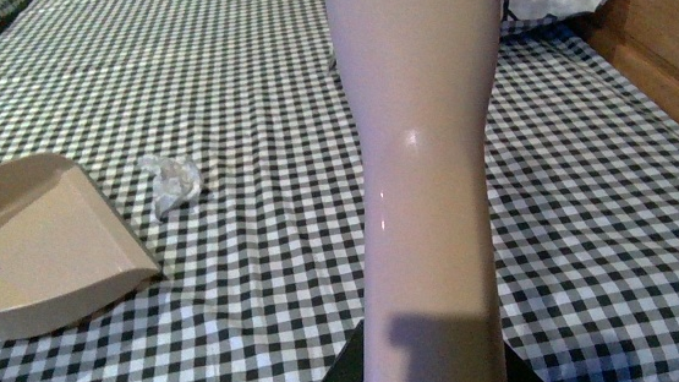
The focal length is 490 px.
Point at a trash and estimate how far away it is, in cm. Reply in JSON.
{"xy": [171, 183], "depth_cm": 53.5}
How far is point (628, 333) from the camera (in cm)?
39.3
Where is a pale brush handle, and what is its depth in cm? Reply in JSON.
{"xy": [417, 175], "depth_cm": 8.4}
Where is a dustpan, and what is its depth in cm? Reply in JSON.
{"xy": [51, 249], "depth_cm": 49.6}
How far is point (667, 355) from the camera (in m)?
0.384
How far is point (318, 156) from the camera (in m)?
0.589
